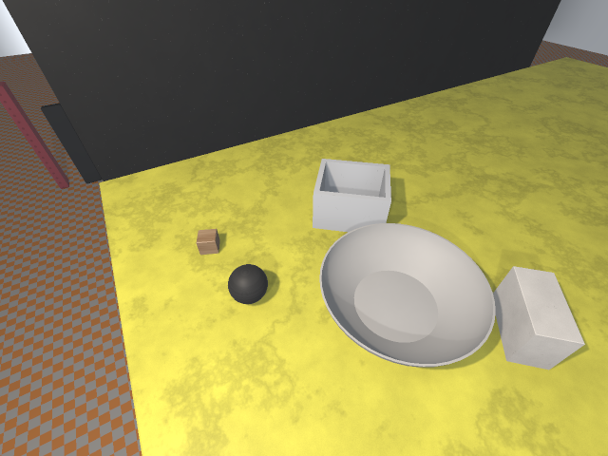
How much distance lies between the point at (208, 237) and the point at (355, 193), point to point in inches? 11 inches
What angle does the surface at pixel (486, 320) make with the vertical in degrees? 23°
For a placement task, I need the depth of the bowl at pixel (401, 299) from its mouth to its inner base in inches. 2 inches
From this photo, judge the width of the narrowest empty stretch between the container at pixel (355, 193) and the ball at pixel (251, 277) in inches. 5 inches
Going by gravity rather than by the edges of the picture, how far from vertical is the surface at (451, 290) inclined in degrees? 50°
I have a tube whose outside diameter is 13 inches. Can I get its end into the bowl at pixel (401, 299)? nope
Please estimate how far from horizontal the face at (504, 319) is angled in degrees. 90°
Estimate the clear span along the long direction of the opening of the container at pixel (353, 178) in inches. 4 inches
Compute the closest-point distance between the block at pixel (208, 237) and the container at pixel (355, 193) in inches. 6 inches
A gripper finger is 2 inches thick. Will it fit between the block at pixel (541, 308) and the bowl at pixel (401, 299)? nope
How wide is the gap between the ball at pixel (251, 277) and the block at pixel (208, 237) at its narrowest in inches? 3 inches
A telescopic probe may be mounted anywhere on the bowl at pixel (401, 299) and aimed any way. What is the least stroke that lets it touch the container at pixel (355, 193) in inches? 1 inch
